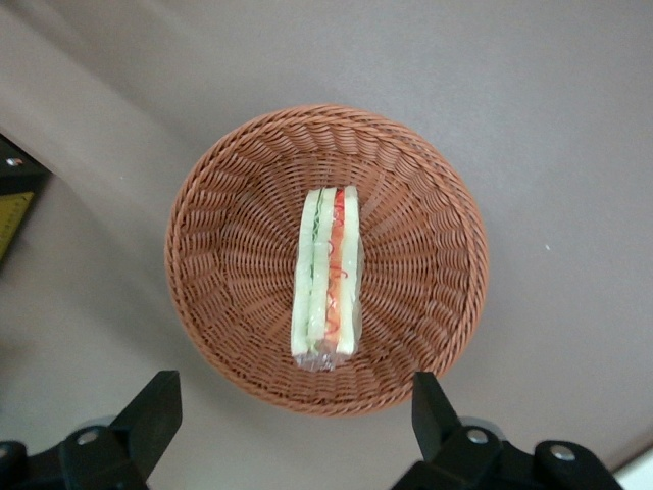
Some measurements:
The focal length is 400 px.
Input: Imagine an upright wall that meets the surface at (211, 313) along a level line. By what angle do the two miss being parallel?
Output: 31 deg.
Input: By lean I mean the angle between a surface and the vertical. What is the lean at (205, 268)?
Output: 30 deg.
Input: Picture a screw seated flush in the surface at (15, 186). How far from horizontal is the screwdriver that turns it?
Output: 0 deg.
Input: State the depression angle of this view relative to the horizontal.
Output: 74 deg.
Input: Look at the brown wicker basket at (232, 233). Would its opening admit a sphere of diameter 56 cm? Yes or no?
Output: No.
